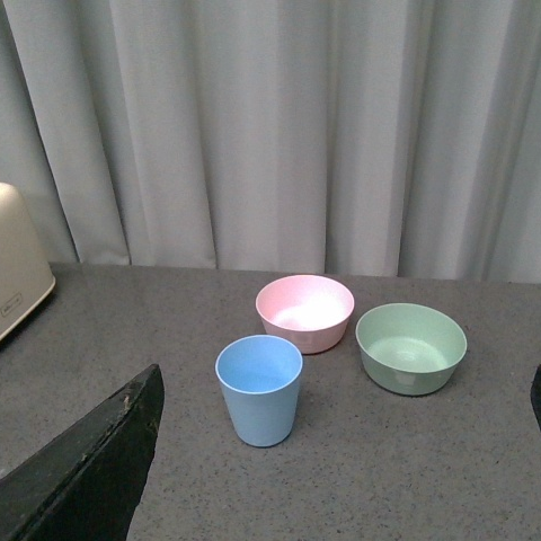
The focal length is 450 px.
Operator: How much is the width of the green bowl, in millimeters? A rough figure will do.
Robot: 115
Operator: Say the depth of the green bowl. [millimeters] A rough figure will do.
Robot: 544
